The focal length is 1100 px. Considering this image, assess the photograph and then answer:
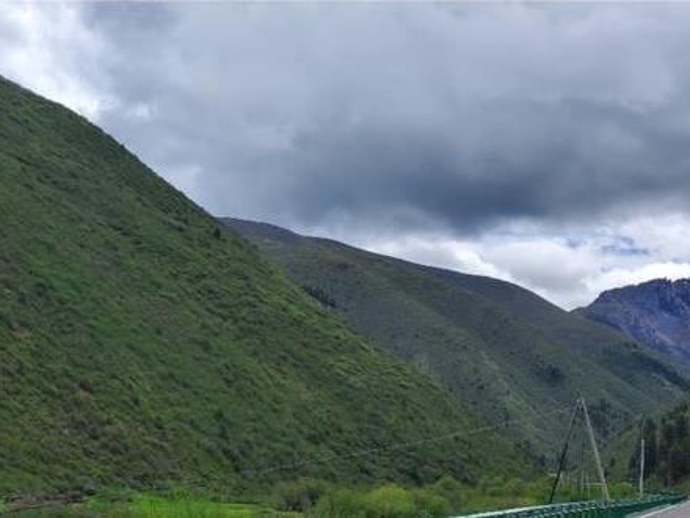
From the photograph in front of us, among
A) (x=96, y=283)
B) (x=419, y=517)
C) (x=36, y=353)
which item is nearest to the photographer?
(x=419, y=517)

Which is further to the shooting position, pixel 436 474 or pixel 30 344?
pixel 436 474

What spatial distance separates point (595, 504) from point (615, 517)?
152 inches

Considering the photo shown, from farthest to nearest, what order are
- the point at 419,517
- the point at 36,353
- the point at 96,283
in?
the point at 96,283
the point at 36,353
the point at 419,517

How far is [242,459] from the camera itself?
6082 centimetres

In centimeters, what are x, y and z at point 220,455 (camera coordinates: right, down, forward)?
(-668, 1056, 5946)

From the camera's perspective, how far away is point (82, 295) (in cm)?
6615

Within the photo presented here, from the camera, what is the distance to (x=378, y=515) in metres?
40.5

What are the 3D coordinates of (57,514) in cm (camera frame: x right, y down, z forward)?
(-726, 643, 2813)

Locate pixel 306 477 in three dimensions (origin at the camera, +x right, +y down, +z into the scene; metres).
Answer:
(-2.12, 12.12, 61.19)

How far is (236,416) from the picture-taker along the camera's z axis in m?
65.5

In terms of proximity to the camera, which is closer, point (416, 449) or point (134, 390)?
point (134, 390)

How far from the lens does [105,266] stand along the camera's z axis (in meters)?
74.0

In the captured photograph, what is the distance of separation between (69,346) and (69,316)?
10.5 feet

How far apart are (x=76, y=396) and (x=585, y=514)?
29998mm

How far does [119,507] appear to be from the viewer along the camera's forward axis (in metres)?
24.5

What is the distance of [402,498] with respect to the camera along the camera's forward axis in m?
45.8

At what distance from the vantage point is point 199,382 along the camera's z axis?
220 feet

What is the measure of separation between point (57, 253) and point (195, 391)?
12888 millimetres

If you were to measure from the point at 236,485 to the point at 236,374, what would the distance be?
16330 millimetres

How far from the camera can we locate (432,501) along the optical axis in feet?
161

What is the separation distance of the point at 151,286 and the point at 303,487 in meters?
26.6
